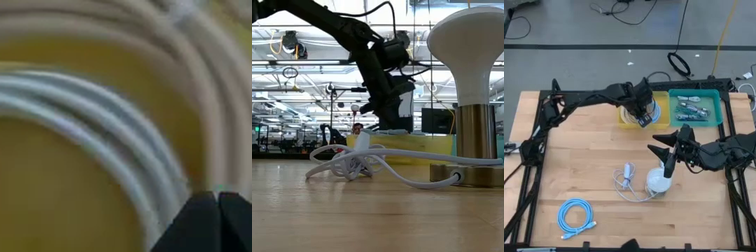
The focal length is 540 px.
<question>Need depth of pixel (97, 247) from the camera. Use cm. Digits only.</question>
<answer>18.1</answer>
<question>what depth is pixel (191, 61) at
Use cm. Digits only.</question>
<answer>15.6</answer>
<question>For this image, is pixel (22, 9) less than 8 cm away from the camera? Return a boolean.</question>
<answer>false</answer>
